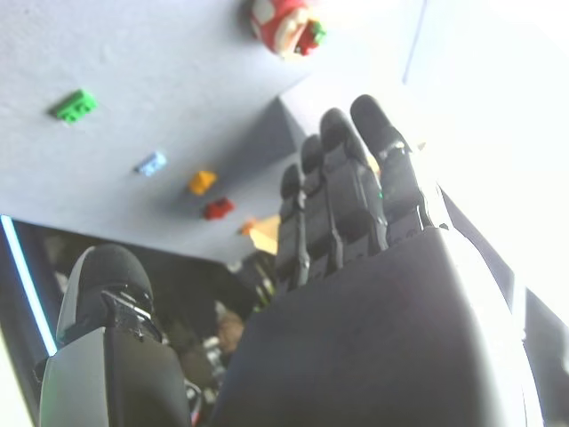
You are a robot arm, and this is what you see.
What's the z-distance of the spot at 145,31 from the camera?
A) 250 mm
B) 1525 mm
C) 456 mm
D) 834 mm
A)

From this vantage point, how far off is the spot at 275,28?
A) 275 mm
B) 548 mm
A)

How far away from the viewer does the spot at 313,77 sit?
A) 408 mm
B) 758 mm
A)

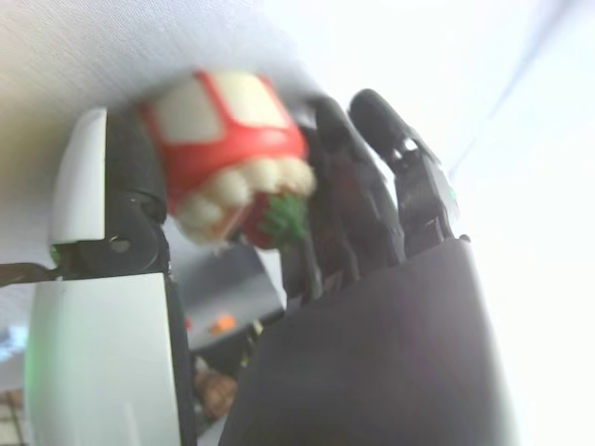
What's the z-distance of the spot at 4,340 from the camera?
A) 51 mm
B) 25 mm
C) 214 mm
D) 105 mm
C)

